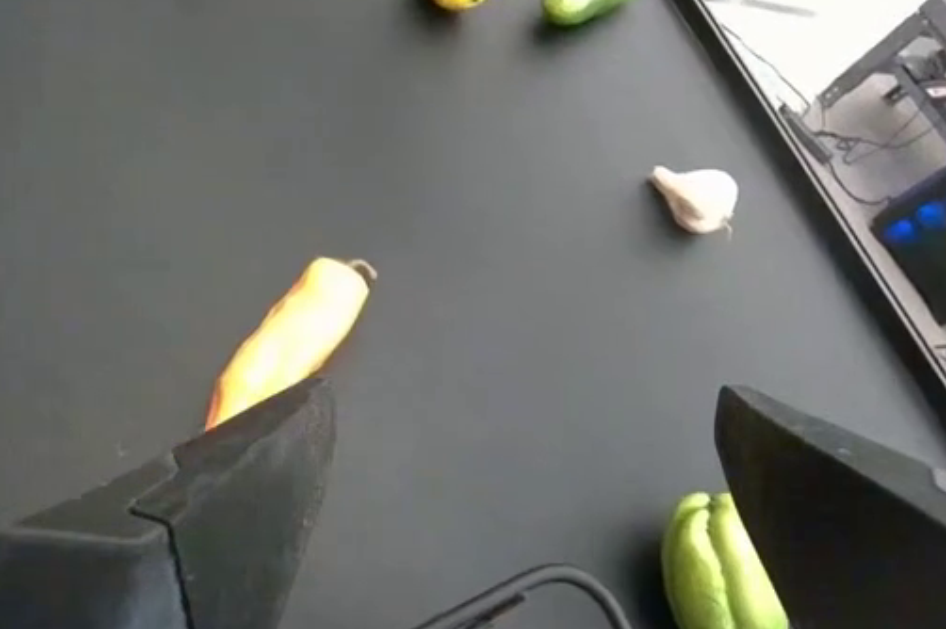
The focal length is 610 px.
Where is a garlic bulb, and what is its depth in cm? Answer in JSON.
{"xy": [696, 191], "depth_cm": 44.7}
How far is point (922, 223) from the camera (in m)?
2.21
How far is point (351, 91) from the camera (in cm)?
40.0
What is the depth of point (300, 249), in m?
0.33
